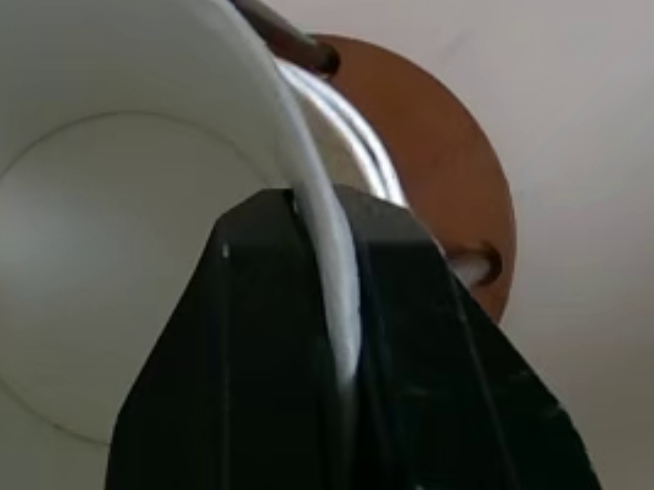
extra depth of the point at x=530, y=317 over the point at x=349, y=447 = 177 mm
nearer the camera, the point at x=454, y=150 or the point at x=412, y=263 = the point at x=412, y=263
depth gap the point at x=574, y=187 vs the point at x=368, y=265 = 167 mm
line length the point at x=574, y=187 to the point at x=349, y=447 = 184 mm
